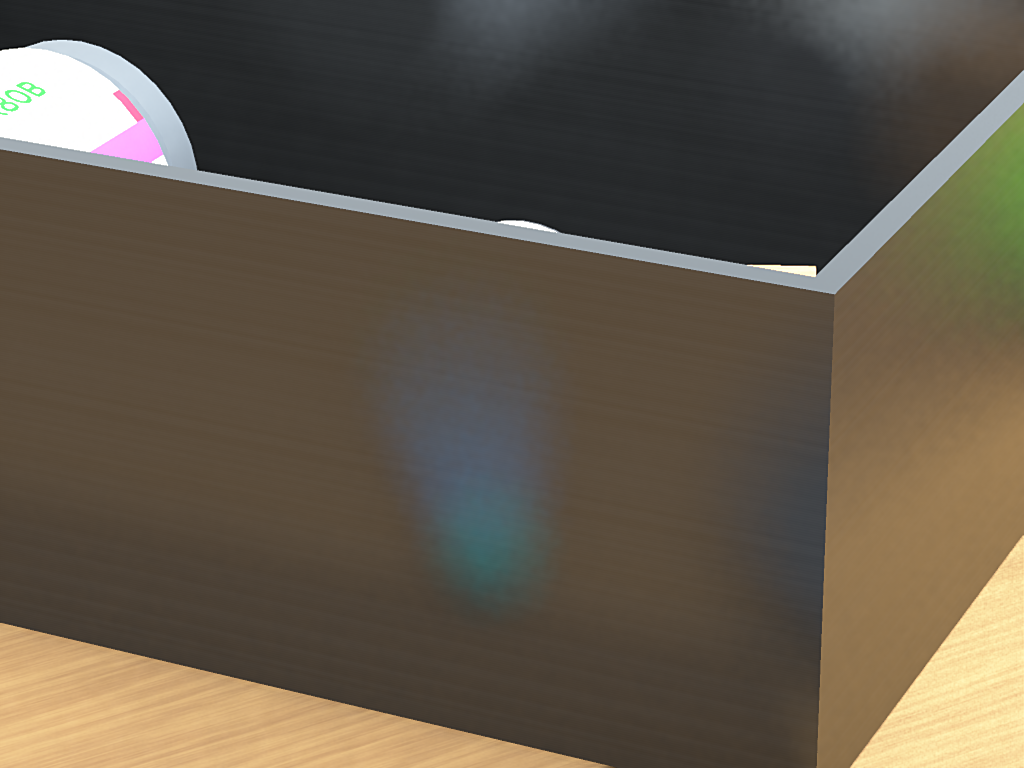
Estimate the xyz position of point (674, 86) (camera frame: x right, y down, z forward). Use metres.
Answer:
(0.045, -0.083, 0.989)

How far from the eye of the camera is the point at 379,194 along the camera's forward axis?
1.045 metres

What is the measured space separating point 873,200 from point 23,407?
278 mm

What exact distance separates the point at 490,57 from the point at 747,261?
0.094m

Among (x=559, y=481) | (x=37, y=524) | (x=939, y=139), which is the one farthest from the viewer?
(x=939, y=139)

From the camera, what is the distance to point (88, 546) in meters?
0.810

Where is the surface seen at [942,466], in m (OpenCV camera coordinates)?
(0.097, 0.019, 0.795)

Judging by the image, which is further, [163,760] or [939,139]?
[939,139]

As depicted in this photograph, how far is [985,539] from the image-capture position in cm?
83.9

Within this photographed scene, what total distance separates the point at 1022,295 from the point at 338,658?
183mm

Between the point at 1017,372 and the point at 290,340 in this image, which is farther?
the point at 1017,372

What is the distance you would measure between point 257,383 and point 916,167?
263 mm

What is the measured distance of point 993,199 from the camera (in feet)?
2.607

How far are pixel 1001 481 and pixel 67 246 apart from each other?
9.07 inches

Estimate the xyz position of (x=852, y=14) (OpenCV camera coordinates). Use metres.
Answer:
(0.092, -0.100, 0.957)

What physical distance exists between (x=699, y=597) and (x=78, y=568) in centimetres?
15.6

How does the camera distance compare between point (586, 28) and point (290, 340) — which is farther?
point (586, 28)

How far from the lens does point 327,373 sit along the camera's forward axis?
763 mm

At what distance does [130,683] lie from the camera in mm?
805

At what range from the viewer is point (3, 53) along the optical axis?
0.956 meters

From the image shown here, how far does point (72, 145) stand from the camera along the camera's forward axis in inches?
36.32

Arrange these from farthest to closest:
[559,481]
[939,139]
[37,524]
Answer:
[939,139] → [37,524] → [559,481]

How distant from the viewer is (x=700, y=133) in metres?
0.991
